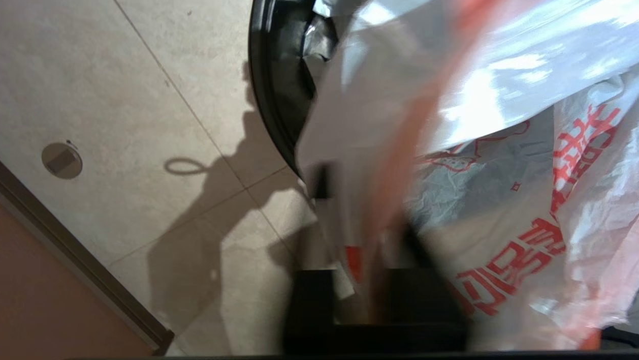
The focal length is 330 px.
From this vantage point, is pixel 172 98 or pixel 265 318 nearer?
pixel 172 98

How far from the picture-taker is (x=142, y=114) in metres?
0.493

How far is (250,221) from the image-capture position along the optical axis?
55.9 centimetres

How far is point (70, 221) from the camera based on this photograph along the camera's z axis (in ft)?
1.797

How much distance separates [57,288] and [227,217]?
0.879ft

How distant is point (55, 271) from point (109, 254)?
0.267 feet

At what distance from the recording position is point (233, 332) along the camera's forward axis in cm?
63.8

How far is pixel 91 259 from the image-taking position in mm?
565

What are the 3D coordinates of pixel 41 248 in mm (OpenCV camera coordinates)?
(-426, 106, 499)

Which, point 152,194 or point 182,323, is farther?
point 182,323

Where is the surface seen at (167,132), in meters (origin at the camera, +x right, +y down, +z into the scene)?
(-0.231, -0.072, 0.503)

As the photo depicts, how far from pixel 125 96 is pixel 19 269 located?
0.283m

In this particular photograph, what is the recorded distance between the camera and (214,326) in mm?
632

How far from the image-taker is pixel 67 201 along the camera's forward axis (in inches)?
21.09

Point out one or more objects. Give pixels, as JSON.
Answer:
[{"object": "bin", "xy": [278, 99]}]

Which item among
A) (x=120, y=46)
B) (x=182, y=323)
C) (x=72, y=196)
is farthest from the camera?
(x=182, y=323)

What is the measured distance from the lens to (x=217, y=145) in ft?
1.681

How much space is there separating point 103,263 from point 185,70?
0.372 metres
